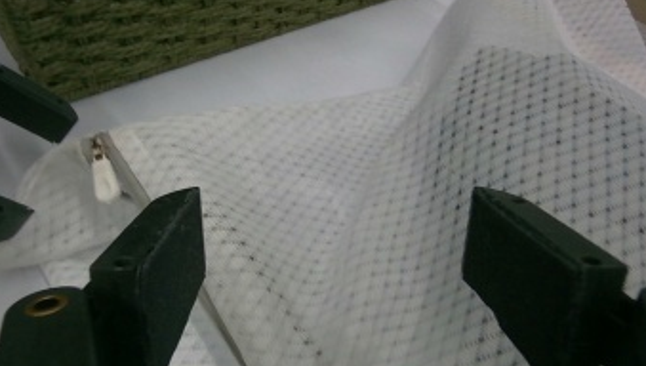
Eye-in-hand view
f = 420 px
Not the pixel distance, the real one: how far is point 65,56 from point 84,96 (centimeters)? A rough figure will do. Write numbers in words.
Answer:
Three centimetres.
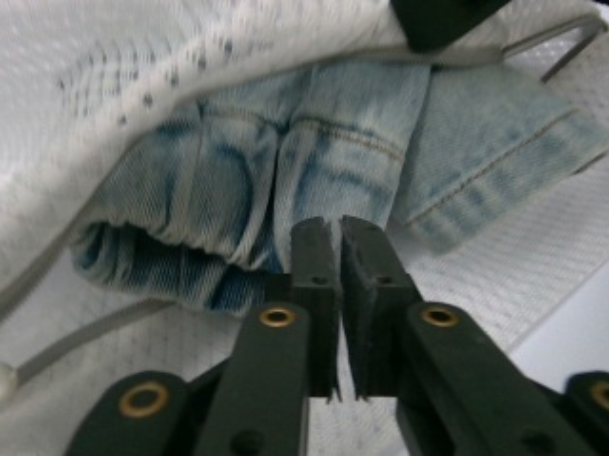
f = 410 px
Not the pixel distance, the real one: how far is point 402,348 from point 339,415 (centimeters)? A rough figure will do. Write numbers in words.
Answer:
Eight centimetres.
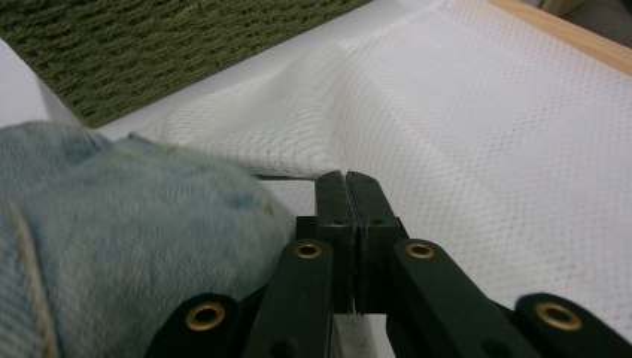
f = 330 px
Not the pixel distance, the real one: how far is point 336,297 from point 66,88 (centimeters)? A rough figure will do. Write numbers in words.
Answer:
Thirty-one centimetres.
